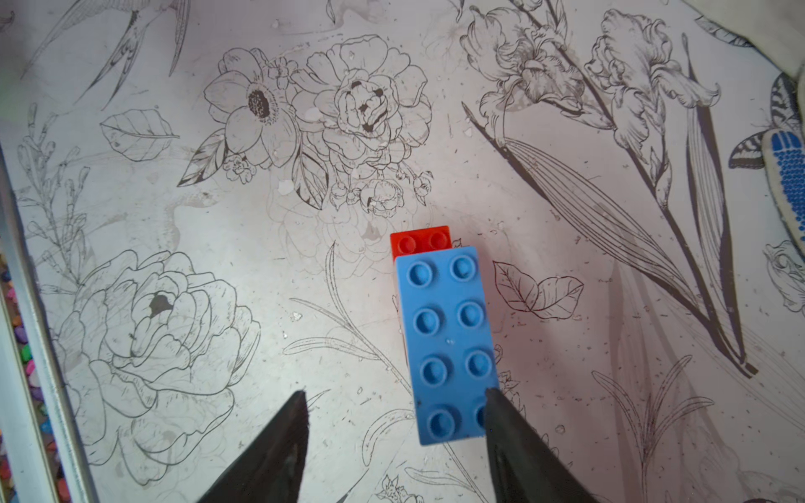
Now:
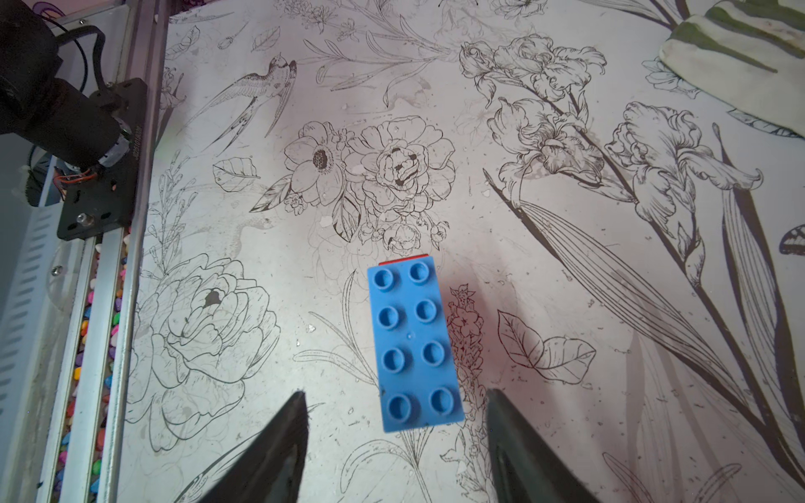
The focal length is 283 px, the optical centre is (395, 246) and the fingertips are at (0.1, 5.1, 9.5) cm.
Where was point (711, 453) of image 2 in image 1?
[671, 351]
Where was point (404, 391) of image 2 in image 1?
[444, 403]
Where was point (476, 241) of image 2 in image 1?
[463, 190]
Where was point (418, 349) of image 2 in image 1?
[461, 359]
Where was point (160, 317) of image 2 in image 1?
[92, 340]
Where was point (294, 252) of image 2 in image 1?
[254, 232]
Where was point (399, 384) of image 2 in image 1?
[438, 396]
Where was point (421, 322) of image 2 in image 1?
[465, 329]
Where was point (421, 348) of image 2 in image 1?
[466, 359]
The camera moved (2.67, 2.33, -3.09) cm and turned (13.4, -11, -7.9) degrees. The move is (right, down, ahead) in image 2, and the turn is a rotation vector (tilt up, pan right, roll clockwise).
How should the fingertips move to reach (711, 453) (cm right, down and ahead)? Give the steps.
Same point in image 1: (671, 351)
Lens distortion: small
Corrected for the turn = (671, 351) rotated by (-13.4, 11, 7.9) degrees = (840, 544)
Disparity in x = 840 - 711 = 129 px
Pixels from centre = 840 - 395 = 445 px
Depth = (focal length * move right - pixels from centre * move ahead) / disparity = (283 * 2.67 - 445 * (-3.09)) / 129 = (755.61 - (-1375.05)) / 129 = 2130.66 / 129 = 16.5 cm
Right of the camera ~ 18.4 cm
Down from the camera ~ 11.2 cm
From the fingertips = (right, down, depth) - fingertips = (18.4, 11.2, 16.5) - (0.1, 5.1, 9.5) = (18.3, 6.1, 7.0) cm
Is that point where the fingertips would close? no
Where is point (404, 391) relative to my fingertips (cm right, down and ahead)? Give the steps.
Same point in image 1: (444, 403)
Lens distortion: small
Corrected for the turn = (444, 403) rotated by (-13.4, 11, 7.9) degrees = (485, 528)
Disparity in y = 528 - 391 = 137 px
Pixels from centre = 528 - 246 = 282 px
Depth = (focal length * move down - pixels from centre * move ahead) / disparity = (283 * 2.33 - 282 * (-3.09)) / 137 = (659.39 - (-871.38)) / 137 = 1530.77 / 137 = 11.2 cm
Right of the camera ~ 0.3 cm
Down from the camera ~ 5.3 cm
From the fingertips = (right, down, depth) - fingertips = (0.3, 5.3, 11.2) - (0.1, 5.1, 9.5) = (0.2, 0.2, 1.7) cm
Is that point where the fingertips would close? maybe
